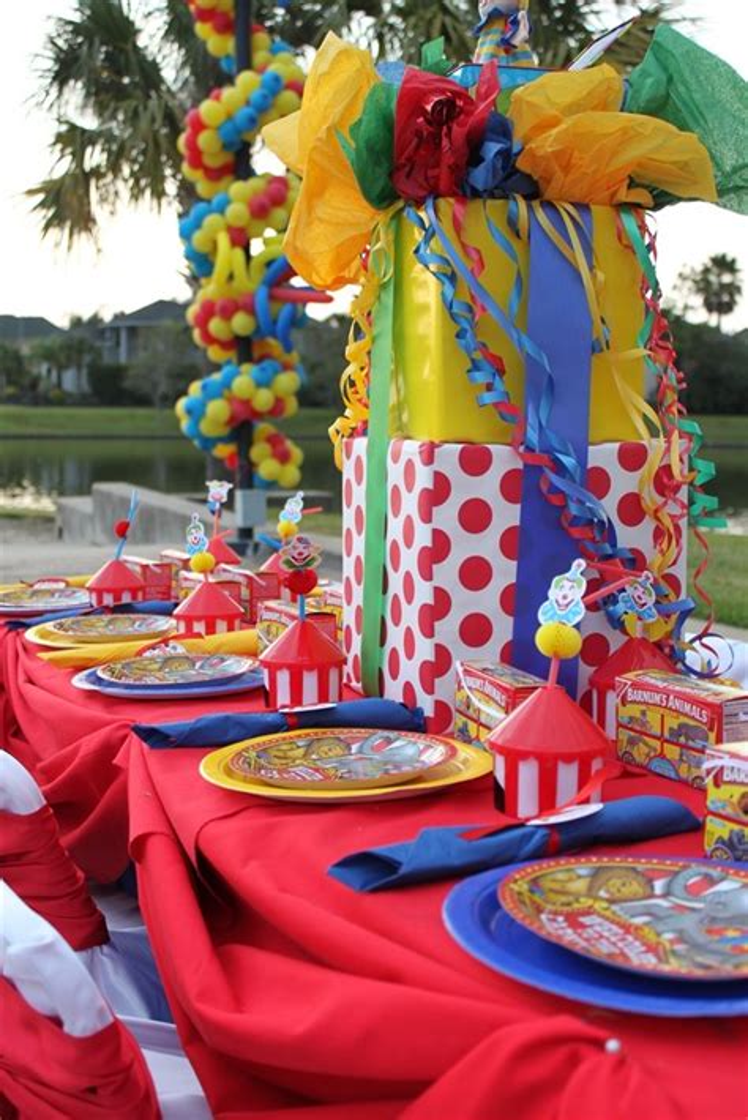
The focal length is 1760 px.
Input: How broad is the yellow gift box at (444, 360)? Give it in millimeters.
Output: It measures about 258 mm.
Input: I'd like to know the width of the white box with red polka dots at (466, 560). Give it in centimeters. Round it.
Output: I'd estimate 35 cm.
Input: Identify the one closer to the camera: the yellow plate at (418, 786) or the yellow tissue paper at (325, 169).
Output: The yellow plate is nearer the lens.
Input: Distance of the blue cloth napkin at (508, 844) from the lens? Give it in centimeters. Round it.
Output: Roughly 141 cm.
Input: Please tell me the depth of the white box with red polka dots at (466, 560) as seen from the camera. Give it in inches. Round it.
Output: It's 69 in away.
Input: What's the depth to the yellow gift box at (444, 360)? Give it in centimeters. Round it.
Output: Roughly 177 cm from the viewpoint.
